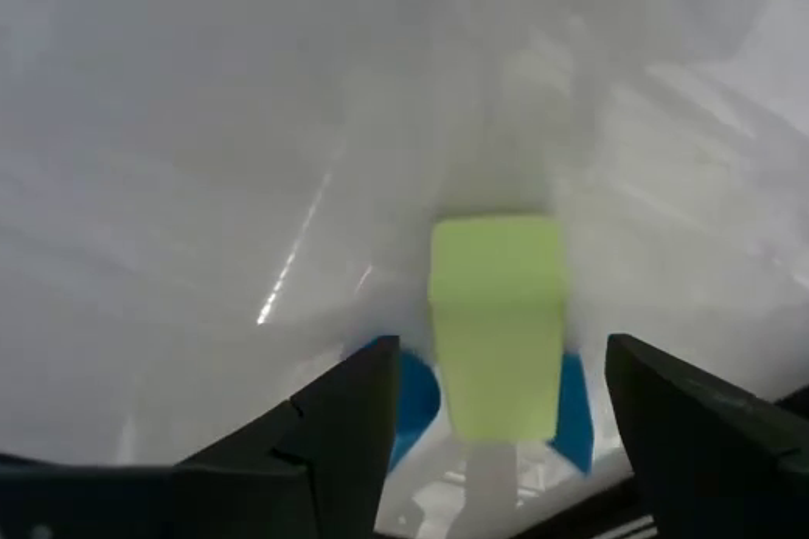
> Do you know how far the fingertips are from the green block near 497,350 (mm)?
8 mm
